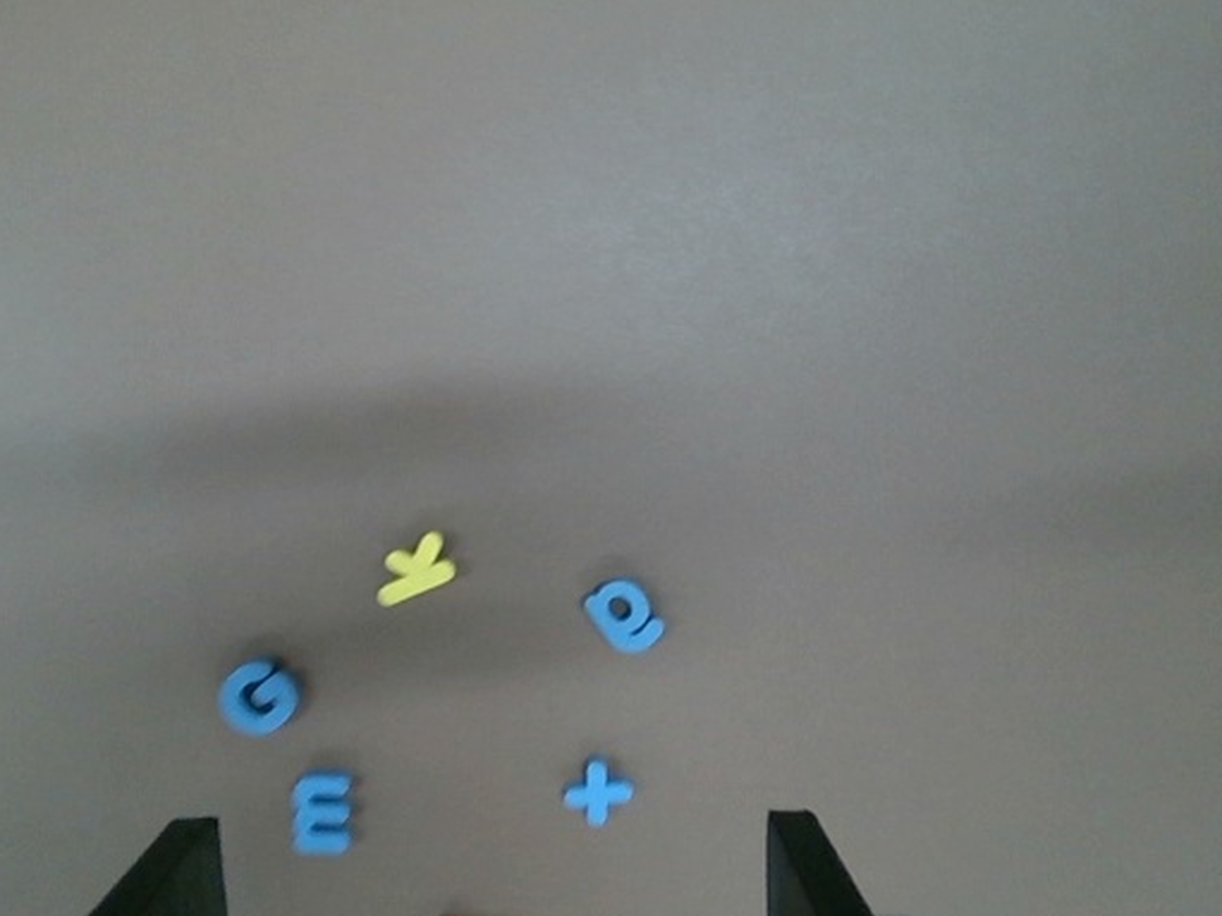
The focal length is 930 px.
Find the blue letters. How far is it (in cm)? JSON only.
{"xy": [328, 814], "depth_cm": 41.0}
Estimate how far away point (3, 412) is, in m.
0.381
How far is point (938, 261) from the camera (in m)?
0.374
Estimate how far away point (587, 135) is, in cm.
36.4
